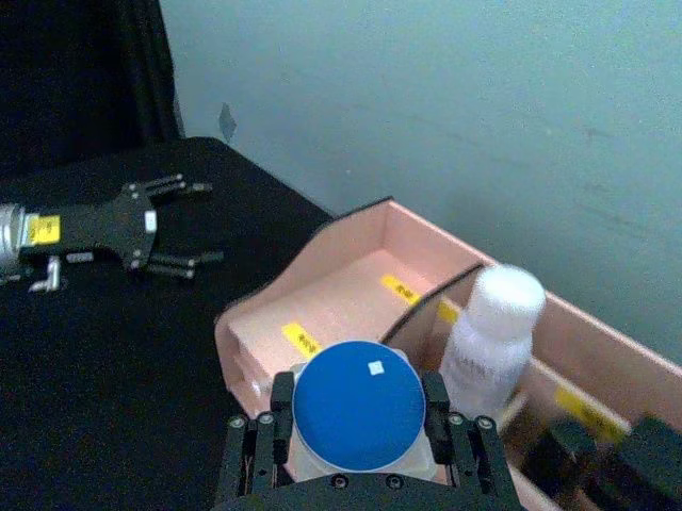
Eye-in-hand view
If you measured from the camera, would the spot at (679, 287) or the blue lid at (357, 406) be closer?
the blue lid at (357, 406)
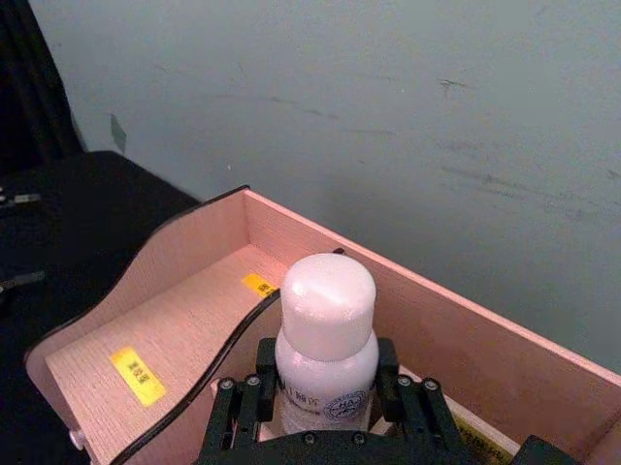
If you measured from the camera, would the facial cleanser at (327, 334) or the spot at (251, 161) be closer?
the facial cleanser at (327, 334)
